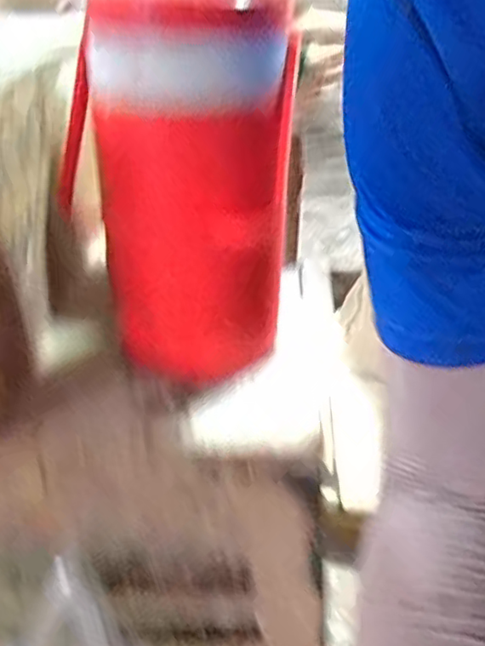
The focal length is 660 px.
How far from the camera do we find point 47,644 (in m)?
0.345

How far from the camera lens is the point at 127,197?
33.7cm

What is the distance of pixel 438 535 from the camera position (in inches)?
11.75

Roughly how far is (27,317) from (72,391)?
54mm

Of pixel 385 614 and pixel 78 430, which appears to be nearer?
pixel 385 614

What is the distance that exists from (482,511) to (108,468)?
7.48 inches

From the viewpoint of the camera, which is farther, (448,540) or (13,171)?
(13,171)

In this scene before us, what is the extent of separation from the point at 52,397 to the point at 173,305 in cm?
9.2

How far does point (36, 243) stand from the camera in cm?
41.9

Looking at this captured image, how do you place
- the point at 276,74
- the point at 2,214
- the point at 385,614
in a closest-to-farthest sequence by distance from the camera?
the point at 385,614, the point at 276,74, the point at 2,214

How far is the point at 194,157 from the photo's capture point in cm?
33.2

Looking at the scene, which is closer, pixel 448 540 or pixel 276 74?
pixel 448 540

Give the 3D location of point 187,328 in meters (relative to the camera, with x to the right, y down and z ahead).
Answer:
(-0.031, 0.003, 0.368)

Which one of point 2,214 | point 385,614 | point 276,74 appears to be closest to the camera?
point 385,614

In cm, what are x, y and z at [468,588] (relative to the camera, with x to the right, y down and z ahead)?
(10.1, 11.9, 28.9)

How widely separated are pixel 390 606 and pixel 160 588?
0.150 metres

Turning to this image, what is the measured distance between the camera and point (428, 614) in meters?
0.284

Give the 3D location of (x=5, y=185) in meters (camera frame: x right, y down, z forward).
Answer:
(-0.132, -0.077, 0.373)

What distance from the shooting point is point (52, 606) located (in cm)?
34.7

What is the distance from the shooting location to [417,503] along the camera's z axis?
1.003 ft

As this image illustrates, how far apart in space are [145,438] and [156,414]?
16mm

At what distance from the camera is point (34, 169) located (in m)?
0.428
